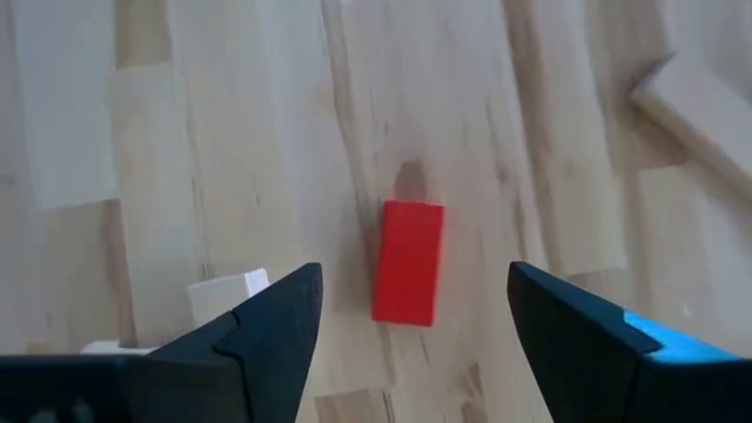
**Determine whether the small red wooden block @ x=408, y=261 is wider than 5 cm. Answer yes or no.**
No.

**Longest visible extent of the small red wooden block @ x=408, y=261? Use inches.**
Approximately 2.4 in.

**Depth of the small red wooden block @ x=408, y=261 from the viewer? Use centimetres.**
19.0 cm, roughly.

